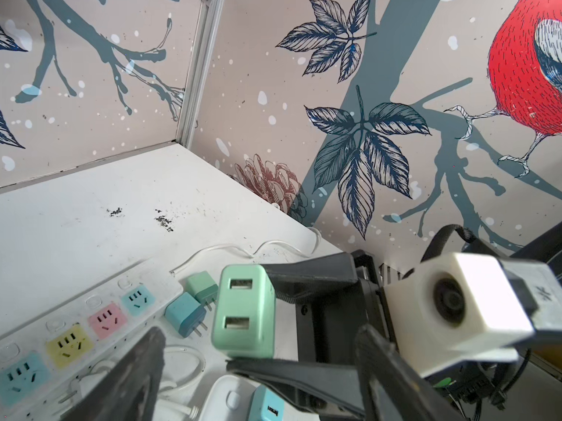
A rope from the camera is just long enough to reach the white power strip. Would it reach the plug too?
yes
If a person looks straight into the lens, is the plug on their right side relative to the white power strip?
no
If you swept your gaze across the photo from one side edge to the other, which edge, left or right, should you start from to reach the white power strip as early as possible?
left
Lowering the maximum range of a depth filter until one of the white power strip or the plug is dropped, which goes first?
the white power strip
